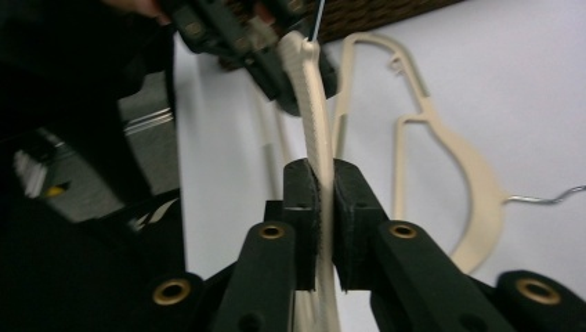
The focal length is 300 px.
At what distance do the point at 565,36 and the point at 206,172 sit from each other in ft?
1.24

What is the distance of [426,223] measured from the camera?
20.9 cm

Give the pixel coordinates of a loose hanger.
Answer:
(477, 201)

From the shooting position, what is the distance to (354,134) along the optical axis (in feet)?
0.88

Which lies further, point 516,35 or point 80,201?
point 80,201

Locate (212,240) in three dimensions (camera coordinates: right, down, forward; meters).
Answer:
(-0.061, 0.057, 0.229)

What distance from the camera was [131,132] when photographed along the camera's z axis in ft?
4.56

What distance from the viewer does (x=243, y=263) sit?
0.06 metres

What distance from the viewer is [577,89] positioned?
258mm

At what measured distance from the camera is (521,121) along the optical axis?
9.73 inches

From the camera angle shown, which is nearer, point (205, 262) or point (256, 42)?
point (256, 42)

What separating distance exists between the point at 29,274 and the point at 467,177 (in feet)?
1.15

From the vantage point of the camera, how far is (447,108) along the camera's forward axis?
269 mm

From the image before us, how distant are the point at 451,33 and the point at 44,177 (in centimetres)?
159.8

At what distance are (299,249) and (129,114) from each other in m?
1.64

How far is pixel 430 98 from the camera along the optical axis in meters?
0.28

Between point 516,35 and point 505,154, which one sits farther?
point 516,35

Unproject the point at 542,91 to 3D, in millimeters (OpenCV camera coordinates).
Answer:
(220, -65, 262)
